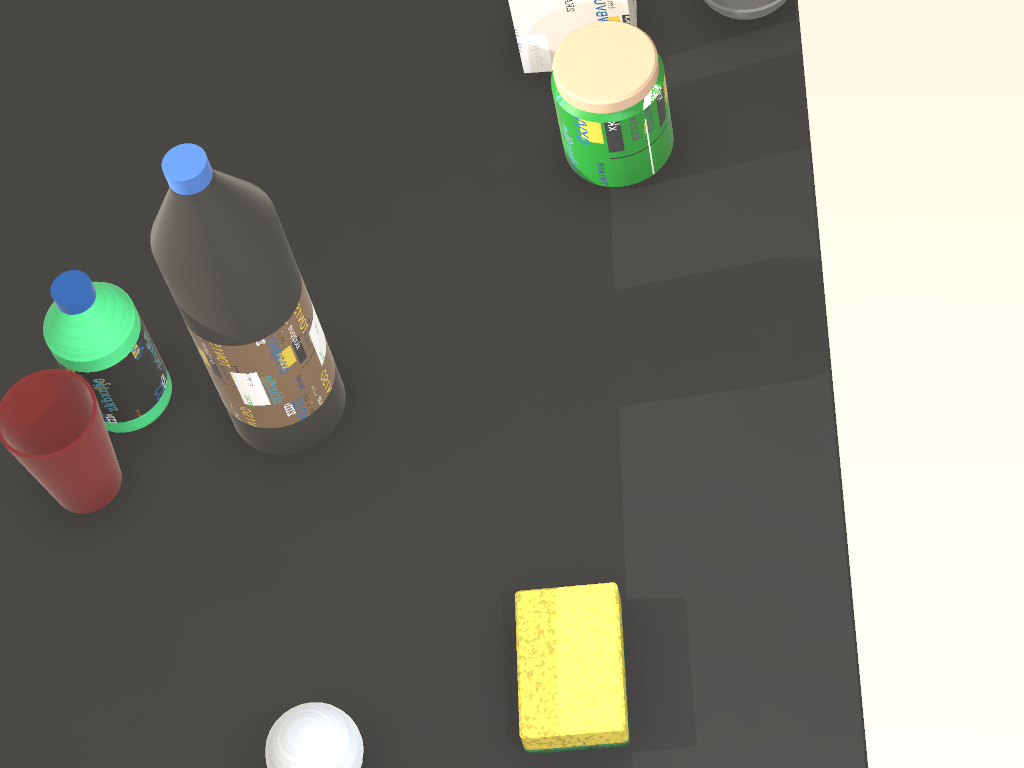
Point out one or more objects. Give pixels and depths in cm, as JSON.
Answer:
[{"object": "sponge", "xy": [571, 668], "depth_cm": 165.3}]

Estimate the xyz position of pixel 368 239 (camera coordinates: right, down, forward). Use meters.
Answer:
(-0.113, -0.114, 1.900)

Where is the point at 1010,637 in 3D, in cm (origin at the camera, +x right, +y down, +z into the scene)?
(50.6, 25.7, 245.4)

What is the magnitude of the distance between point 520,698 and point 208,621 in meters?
0.249

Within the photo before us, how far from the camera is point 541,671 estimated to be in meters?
1.655

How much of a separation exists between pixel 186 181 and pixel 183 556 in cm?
33.7

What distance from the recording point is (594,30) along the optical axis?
1.835 meters

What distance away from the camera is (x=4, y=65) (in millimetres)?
2046

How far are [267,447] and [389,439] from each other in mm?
91

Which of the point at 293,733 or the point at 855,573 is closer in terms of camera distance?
the point at 293,733

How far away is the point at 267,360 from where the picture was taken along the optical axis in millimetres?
1699

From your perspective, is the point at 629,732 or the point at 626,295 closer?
the point at 629,732

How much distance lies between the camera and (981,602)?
2.478m

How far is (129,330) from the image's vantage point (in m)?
1.758

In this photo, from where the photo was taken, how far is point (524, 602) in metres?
1.683

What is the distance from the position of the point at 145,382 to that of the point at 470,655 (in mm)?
327

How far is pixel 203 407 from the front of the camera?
1840 mm

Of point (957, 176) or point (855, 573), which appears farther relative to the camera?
point (957, 176)
